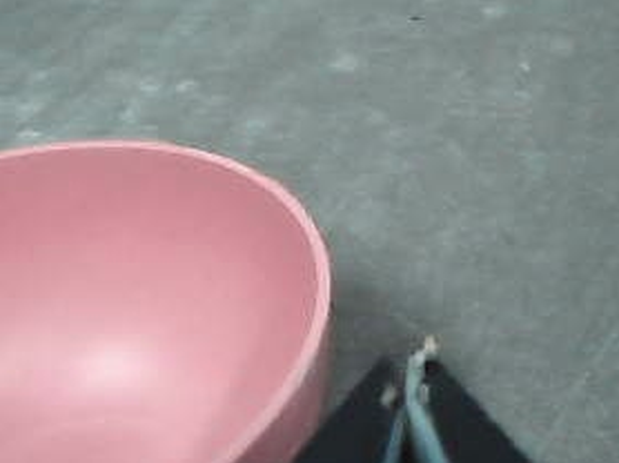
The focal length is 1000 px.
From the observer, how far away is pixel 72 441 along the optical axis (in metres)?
0.293

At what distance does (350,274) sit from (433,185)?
0.195ft

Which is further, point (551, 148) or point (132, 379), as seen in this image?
point (551, 148)

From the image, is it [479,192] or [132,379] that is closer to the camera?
[132,379]

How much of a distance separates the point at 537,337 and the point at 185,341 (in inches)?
4.21

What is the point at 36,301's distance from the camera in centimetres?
30.2

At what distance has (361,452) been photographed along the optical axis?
0.334 ft

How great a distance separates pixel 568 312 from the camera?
316 mm

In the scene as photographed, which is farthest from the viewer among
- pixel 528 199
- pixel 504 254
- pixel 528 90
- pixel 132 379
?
pixel 528 90

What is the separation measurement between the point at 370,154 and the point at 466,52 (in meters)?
0.096

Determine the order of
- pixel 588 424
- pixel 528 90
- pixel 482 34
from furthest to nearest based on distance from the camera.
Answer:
pixel 482 34 > pixel 528 90 > pixel 588 424

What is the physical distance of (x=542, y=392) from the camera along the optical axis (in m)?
0.290

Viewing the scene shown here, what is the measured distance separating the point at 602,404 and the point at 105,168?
0.515 ft

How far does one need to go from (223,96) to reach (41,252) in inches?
7.04

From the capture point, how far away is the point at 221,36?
1.684 feet

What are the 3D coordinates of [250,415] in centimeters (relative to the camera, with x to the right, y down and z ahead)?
(-1.6, 4.9, 27.5)

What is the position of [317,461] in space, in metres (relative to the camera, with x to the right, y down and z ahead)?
(0.001, 0.023, 0.100)

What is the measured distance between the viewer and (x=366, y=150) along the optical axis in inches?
16.08

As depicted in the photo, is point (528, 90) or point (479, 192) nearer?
point (479, 192)

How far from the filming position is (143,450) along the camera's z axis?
0.945ft

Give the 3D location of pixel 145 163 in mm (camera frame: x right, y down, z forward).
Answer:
(-46, -19, 288)

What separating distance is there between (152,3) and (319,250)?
35.6 centimetres

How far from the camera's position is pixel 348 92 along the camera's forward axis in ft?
1.481
